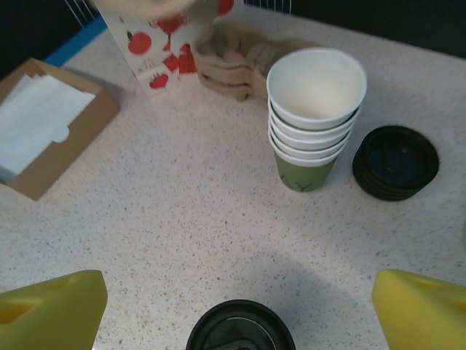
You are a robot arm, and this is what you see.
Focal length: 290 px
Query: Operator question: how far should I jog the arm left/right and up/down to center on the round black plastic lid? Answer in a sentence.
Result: To center the round black plastic lid on the tool axis, the gripper moves 0.003 m to the right and 0.132 m down.
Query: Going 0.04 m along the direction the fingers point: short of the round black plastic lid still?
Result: Yes.
